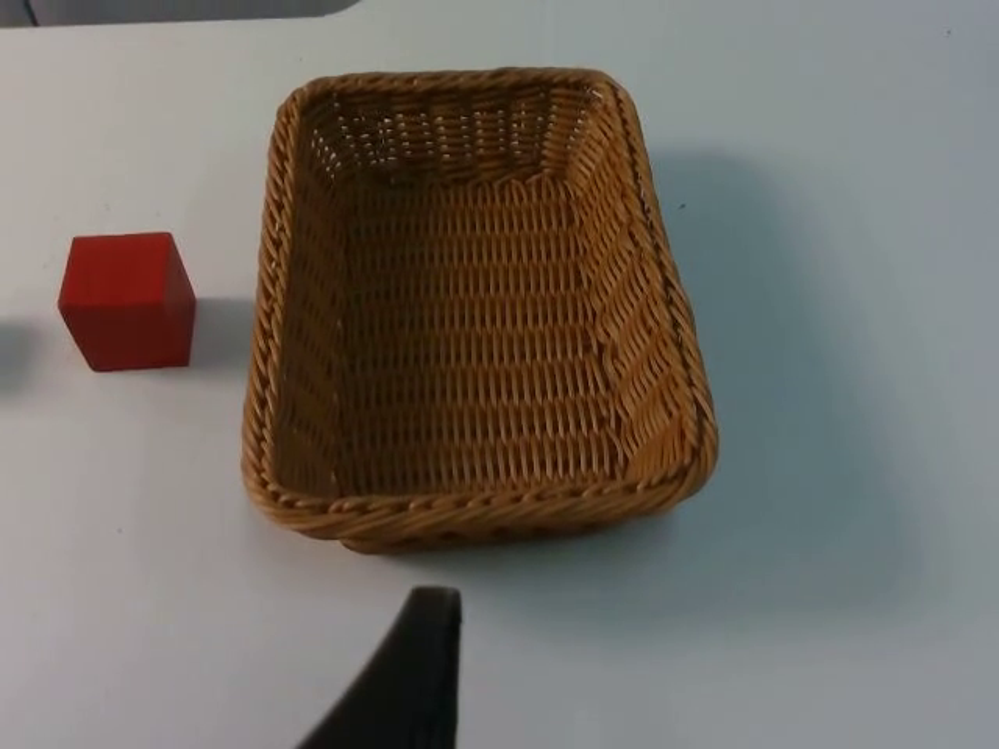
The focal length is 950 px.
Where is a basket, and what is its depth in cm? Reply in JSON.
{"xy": [267, 392], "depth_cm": 41.9}
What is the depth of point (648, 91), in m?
0.660
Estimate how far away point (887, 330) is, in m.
0.530
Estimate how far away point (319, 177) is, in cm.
55.4
